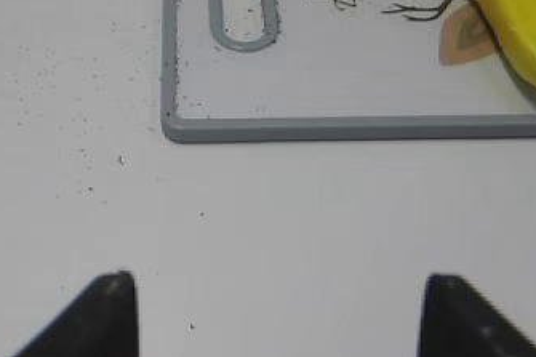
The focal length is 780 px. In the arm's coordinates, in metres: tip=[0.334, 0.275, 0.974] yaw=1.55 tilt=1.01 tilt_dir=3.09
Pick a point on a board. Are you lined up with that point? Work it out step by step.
Board: pixel (189, 4)
Where the gripper would land, going straight down: below the picture
Error right in the picture ≈ -0.038 m
Error up in the picture ≈ 0.296 m
Picture right, in the arm's axes = (cos(yaw), sin(yaw)) = (cos(1.55), sin(1.55)) = (0.021, 1.000)
Picture up, in the arm's axes = (-sin(yaw), cos(yaw)) = (-1.000, 0.021)
Move = error right * picture right + error up * picture up = -0.038 * (0.021, 1.000) + 0.296 * (-1.000, 0.021) = (-0.297, -0.032) m
Goal = tip + move = (0.334, 0.275) + (-0.297, -0.032) = (0.037, 0.243) m
Length of the move = sqrt((-0.297)^2 + (-0.032)^2) = 0.299 m
Lined up (within 0.02 m)? 0.299 >= 0.02, so no
